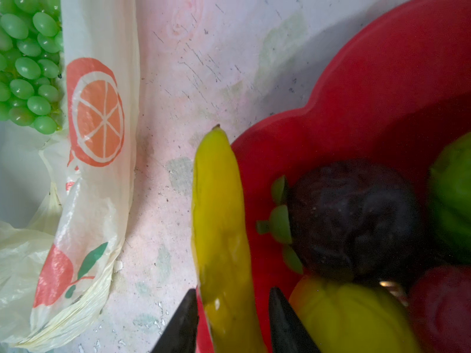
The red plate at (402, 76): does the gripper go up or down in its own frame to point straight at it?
Up
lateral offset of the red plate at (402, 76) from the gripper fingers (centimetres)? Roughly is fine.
8 cm to the right
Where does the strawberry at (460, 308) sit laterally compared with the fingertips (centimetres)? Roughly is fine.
8 cm to the right
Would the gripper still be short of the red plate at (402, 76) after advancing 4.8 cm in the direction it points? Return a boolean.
False
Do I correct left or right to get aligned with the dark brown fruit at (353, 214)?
Right
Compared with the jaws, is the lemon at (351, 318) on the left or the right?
Right
